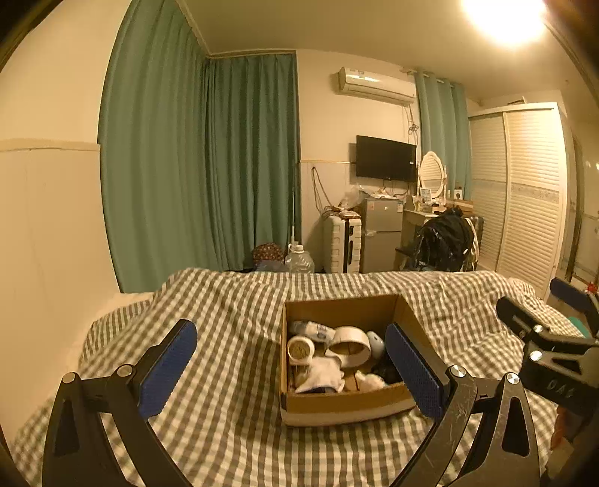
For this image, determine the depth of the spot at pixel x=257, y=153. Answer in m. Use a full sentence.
Looking through the camera, the spot at pixel x=257, y=153 is about 2.21 meters away.
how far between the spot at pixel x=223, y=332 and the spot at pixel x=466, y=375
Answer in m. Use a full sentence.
The segment joining the spot at pixel x=223, y=332 and the spot at pixel x=466, y=375 has a length of 0.40 meters.
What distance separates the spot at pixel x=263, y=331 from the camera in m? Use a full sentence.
Relative to the camera, the spot at pixel x=263, y=331 sits at a depth of 0.43 meters.
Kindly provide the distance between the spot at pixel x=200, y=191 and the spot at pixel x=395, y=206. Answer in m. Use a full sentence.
The distance of the spot at pixel x=200, y=191 from the spot at pixel x=395, y=206 is about 1.86 meters.
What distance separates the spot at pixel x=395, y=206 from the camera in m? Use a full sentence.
Seen from the camera, the spot at pixel x=395, y=206 lies at a depth of 1.99 meters.
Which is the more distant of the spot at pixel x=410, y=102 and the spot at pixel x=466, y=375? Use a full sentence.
Comparing the spot at pixel x=466, y=375 and the spot at pixel x=410, y=102, the more distant object is the spot at pixel x=410, y=102.
